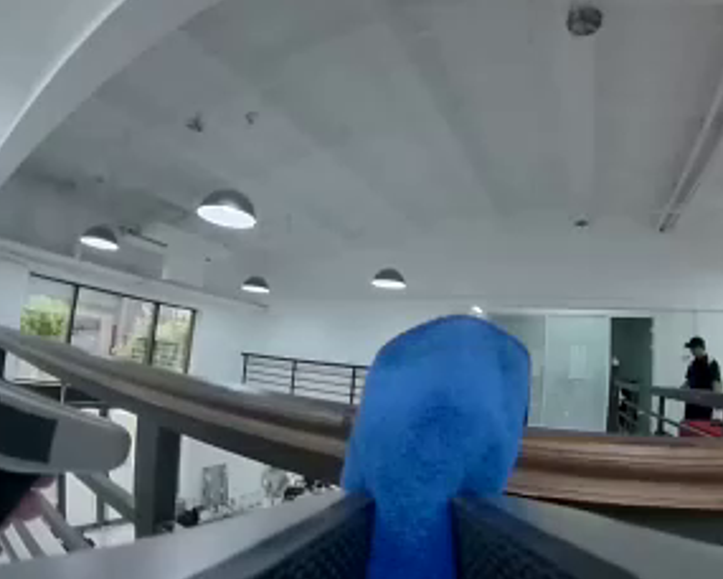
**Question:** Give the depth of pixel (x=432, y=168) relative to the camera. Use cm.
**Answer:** The depth is 495.1cm.

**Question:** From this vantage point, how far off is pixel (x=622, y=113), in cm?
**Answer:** 310.3cm.

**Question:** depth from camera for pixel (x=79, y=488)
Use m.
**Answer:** Roughly 5.703m.

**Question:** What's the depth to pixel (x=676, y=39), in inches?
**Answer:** Somewhere near 81.9in.

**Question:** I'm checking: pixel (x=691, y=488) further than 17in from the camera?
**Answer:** no

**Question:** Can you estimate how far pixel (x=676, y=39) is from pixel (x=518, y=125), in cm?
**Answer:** ~182.6cm

